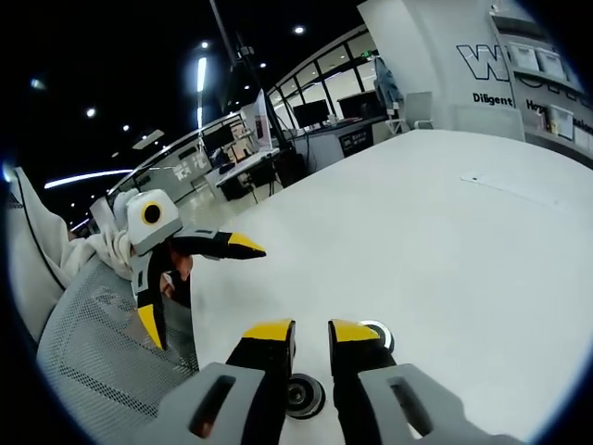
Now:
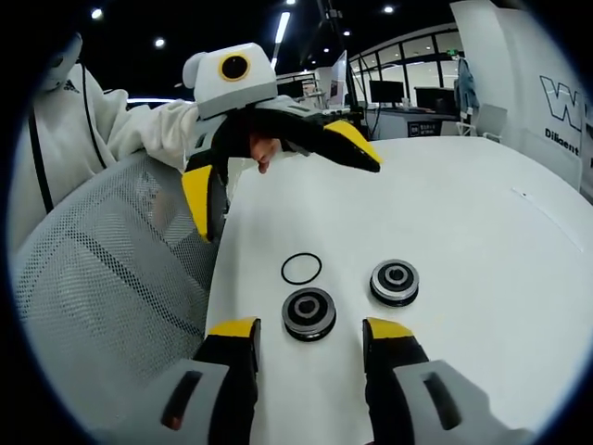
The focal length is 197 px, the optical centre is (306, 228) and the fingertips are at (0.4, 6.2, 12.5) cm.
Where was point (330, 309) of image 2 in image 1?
[316, 390]
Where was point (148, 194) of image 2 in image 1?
[114, 303]
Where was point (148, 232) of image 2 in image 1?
[125, 344]
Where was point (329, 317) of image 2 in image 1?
[317, 398]
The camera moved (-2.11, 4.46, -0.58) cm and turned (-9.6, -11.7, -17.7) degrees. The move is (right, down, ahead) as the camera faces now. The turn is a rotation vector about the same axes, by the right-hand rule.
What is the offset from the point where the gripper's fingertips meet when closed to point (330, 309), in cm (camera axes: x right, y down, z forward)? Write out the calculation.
Same point in image 1: (316, 390)
Lens distortion: too large to triangulate
Depth by eye ≈ 13.8 cm
Right of the camera ≈ 1.8 cm
Down from the camera ≈ 6.1 cm
From the fingertips = (right, down, depth) - fingertips = (1.8, 6.1, 13.8) - (0.4, 6.2, 12.5) = (1.4, -0.1, 1.3) cm
If I closed now, would that point be between the fingertips? maybe
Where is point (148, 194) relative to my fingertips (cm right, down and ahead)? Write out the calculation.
Same point in image 1: (114, 303)
Lens distortion: too large to triangulate
Depth by eye ≈ 20.5 cm
Right of the camera ≈ -21.8 cm
Down from the camera ≈ -4.7 cm
From the fingertips = (right, down, depth) - fingertips = (-21.8, -4.7, 20.5) - (0.4, 6.2, 12.5) = (-22.2, -10.9, 8.0) cm
If I closed now, would that point be between the fingertips? no
